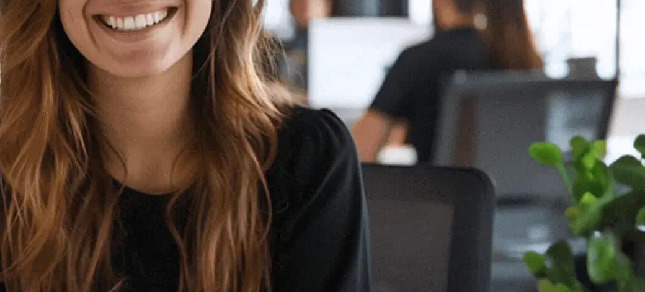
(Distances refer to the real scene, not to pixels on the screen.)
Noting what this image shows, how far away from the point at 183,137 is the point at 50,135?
153 mm

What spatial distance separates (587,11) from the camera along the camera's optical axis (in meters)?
8.52

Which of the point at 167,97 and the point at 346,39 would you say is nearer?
the point at 167,97

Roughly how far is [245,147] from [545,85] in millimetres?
1912

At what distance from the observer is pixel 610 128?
390 cm

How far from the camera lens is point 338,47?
14.5 feet

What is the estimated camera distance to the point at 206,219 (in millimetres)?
1463

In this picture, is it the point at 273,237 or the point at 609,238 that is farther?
the point at 273,237

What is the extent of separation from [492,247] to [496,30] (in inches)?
90.7

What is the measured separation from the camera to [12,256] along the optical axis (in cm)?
145

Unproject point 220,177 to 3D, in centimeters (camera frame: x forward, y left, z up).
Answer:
(149, 11, -3)

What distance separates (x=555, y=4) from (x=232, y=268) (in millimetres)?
7489

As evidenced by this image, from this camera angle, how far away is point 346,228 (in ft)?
4.97

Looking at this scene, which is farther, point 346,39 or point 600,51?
point 600,51

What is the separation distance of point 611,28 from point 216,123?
698 cm

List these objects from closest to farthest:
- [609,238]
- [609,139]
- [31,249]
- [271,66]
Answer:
1. [609,238]
2. [31,249]
3. [271,66]
4. [609,139]

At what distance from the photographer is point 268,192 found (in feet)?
4.93

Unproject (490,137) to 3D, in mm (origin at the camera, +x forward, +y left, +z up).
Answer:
(3297, -387, 20)

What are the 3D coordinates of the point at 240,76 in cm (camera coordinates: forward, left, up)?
(159, 9, 8)

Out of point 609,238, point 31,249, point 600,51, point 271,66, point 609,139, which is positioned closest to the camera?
point 609,238

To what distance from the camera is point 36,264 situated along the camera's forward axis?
56.2 inches

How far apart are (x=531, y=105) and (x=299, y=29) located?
3432mm

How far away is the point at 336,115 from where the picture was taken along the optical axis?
1538mm
